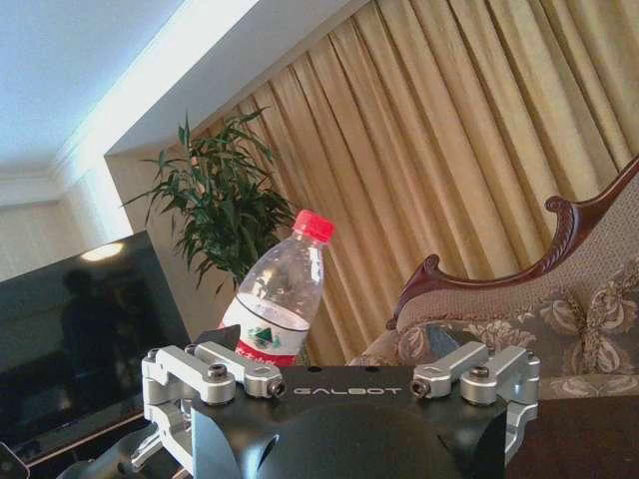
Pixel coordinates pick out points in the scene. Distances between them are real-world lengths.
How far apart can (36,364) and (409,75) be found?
2732mm

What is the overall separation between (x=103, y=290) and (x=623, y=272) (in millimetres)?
2579

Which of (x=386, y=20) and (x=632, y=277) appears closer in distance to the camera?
(x=632, y=277)

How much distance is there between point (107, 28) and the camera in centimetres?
190.4

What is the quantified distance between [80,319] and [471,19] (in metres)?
2.773

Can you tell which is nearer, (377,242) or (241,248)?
(241,248)

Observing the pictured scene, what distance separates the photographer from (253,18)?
188.4 cm

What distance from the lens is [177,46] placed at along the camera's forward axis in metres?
2.080

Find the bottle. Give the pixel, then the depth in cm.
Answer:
(281, 297), 30.4 cm

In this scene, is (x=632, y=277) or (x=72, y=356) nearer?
(x=632, y=277)

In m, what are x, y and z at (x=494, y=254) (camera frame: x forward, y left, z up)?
(2.185, -1.009, -0.075)

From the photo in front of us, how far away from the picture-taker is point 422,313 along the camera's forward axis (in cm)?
179.9

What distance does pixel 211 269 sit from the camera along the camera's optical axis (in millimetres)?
3100

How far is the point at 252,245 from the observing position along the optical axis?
215.3 centimetres

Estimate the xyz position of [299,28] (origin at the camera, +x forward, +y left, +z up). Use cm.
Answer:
(216.3, 8.9, 118.9)

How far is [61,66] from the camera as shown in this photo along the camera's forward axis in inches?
80.24

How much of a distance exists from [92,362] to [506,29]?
2.925 meters

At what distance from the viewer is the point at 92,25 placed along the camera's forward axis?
72.64 inches
